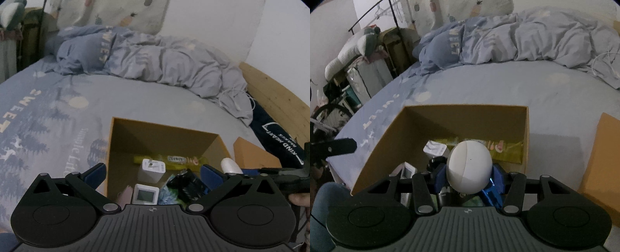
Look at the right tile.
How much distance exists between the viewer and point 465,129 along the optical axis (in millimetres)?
341

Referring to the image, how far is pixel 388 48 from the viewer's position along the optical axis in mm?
1157

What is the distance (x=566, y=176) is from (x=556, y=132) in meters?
0.130

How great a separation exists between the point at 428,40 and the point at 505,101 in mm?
1029

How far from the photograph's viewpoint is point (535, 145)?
32.3 centimetres

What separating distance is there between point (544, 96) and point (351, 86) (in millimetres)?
1711

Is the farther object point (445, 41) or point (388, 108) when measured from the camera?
point (445, 41)

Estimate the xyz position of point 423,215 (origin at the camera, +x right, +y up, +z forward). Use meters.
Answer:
(-0.020, -0.036, 0.053)

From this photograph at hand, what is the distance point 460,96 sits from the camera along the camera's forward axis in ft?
1.798

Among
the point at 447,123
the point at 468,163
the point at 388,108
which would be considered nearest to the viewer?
the point at 468,163

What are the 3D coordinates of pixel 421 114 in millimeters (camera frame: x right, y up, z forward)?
(-120, 46, 347)

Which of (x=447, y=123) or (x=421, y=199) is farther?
(x=447, y=123)

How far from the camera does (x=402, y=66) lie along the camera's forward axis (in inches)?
53.63

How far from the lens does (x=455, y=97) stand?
0.552 meters

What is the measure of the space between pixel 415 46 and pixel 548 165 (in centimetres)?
173.3

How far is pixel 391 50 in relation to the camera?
3.916ft

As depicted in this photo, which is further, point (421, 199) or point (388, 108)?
point (388, 108)

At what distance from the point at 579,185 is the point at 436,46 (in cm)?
98.8

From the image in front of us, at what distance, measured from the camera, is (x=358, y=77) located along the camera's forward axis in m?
0.952

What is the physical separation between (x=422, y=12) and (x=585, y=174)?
5.786ft

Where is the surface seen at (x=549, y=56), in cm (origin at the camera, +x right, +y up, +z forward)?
(45.1, 42.9, 64.4)

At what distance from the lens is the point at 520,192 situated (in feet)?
0.232

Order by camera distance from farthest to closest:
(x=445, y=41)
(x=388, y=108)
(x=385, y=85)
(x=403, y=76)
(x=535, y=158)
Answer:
(x=385, y=85)
(x=403, y=76)
(x=445, y=41)
(x=388, y=108)
(x=535, y=158)
